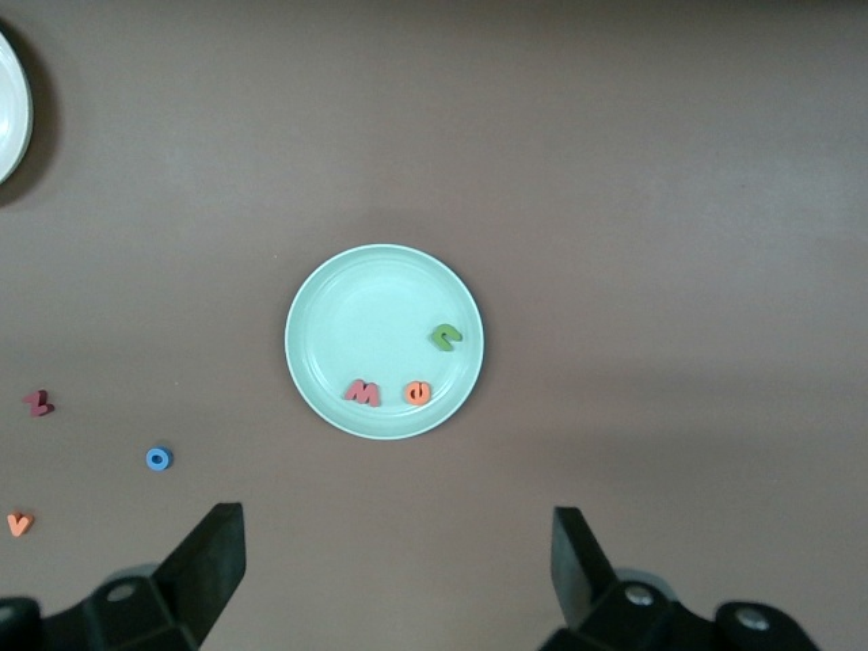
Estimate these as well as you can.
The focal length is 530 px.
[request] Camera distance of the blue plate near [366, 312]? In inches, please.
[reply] 21.2
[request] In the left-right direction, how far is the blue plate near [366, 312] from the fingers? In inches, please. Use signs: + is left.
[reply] 2.3
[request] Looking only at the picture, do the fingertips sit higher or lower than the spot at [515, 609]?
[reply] higher
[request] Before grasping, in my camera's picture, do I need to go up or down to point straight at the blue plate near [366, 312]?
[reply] up
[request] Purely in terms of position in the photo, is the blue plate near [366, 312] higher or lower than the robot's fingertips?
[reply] higher
